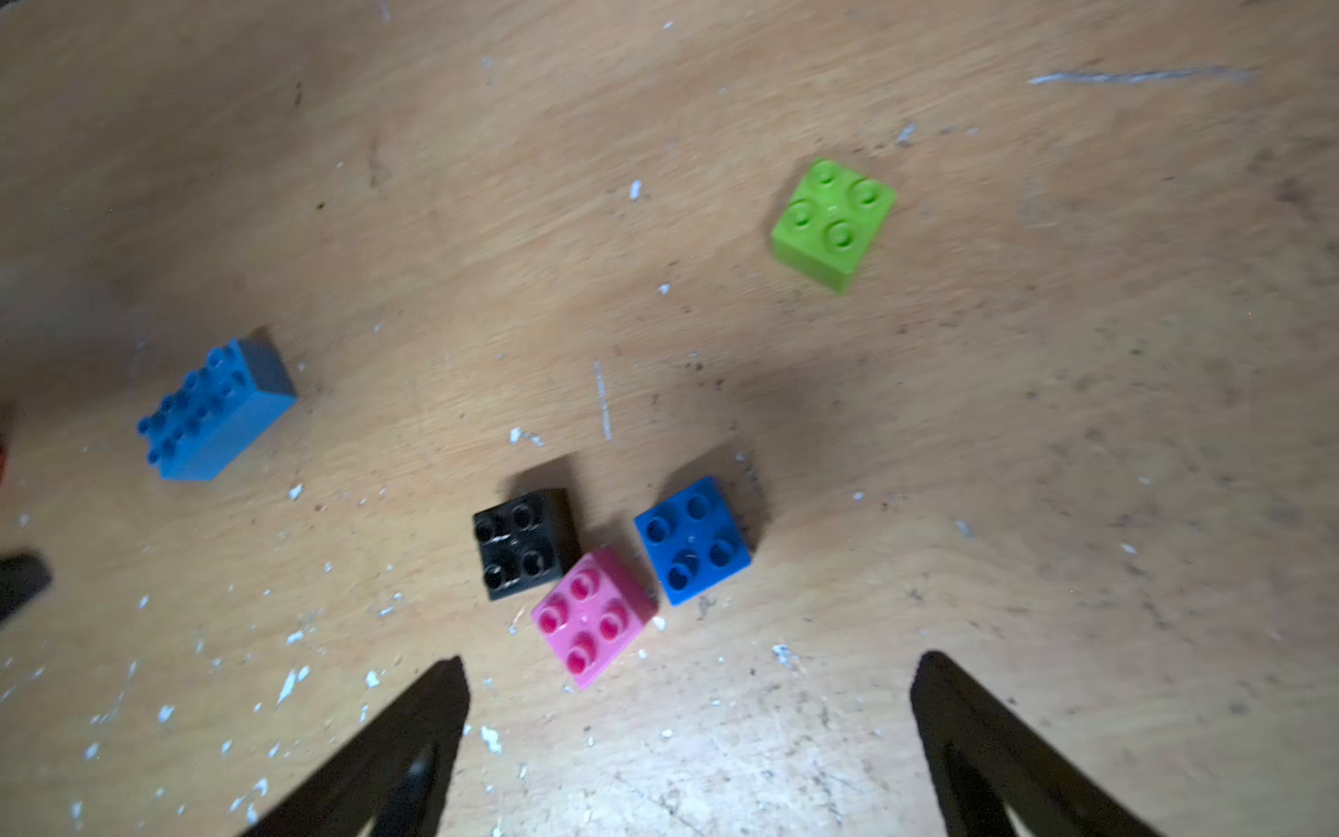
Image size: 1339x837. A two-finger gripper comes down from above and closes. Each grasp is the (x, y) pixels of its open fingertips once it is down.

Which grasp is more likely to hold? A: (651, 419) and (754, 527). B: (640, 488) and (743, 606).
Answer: B

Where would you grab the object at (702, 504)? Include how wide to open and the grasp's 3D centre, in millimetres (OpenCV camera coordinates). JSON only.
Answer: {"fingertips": [[658, 433], [741, 652]], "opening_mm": 79, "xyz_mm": [8, 42, 173]}

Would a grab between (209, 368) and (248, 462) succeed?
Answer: Yes

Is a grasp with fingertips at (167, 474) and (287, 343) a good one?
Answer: Yes

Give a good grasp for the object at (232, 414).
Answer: [[206, 502], [259, 327]]

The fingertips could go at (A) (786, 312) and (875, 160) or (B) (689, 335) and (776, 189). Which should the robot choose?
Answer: A

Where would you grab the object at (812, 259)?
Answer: [[766, 204], [897, 268]]

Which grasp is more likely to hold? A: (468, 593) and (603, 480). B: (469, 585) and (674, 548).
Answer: A

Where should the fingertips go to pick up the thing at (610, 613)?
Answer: [[507, 632], [615, 514]]

